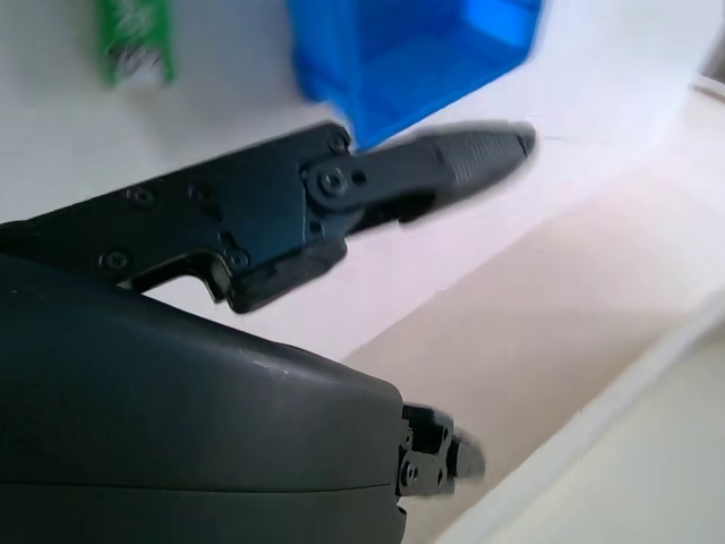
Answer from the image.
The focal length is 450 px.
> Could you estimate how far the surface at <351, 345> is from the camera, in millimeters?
around 616 mm
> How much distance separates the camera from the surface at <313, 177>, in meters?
around 0.085 m
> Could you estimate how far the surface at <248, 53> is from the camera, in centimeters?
around 27.4 cm
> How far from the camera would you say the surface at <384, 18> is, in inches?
around 12.2 in
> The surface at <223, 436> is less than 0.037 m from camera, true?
no
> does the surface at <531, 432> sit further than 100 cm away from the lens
no
